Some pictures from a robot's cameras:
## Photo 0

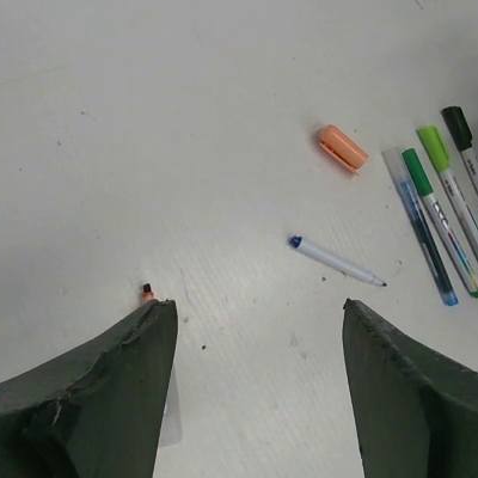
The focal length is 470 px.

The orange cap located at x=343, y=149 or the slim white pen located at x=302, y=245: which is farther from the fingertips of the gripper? The orange cap.
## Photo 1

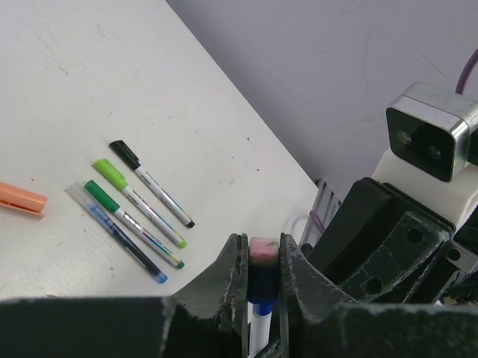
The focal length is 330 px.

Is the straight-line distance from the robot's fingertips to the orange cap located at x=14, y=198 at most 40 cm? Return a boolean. True
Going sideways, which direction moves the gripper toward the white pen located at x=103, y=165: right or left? Left.
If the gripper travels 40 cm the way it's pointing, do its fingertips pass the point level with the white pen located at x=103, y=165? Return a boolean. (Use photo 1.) True
